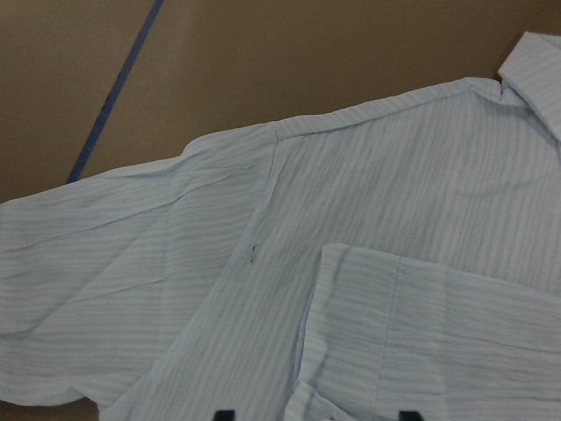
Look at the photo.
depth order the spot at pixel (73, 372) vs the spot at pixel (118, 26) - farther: The spot at pixel (118, 26)
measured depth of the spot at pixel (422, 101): 11.0 inches
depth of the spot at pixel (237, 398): 9.4 inches
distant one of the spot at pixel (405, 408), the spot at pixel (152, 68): The spot at pixel (152, 68)
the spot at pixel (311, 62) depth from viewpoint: 12.3 inches
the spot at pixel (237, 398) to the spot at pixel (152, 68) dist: 10.6 inches
